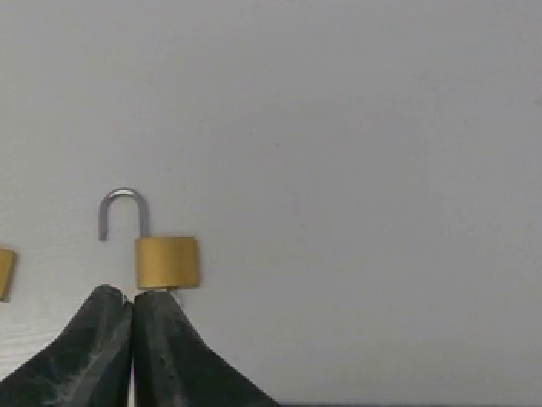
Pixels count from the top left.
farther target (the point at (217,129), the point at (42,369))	point at (217,129)
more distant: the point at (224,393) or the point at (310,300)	point at (310,300)
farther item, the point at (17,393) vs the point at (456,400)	point at (456,400)
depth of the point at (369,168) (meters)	0.451
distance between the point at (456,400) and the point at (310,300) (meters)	0.104
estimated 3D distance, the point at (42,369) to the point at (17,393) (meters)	0.010
